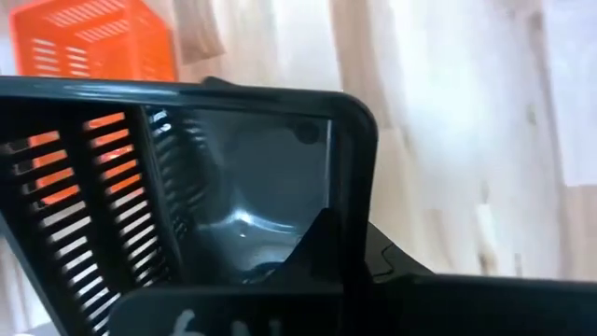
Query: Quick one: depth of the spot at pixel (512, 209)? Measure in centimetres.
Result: Around 20.5 centimetres
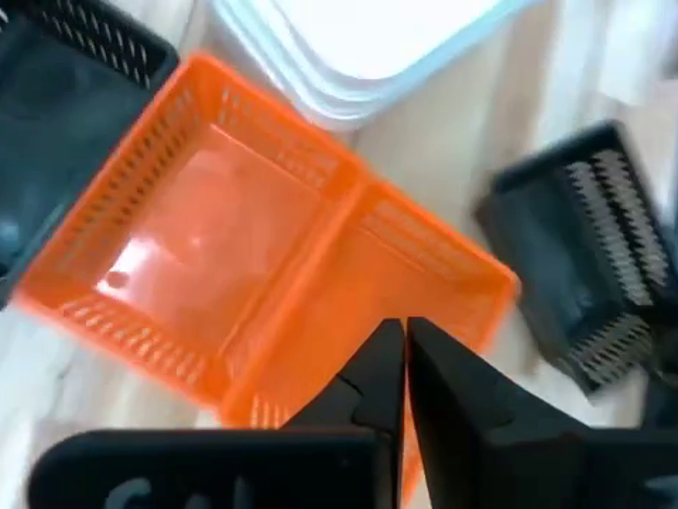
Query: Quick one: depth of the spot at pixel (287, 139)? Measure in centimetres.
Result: Around 26.5 centimetres
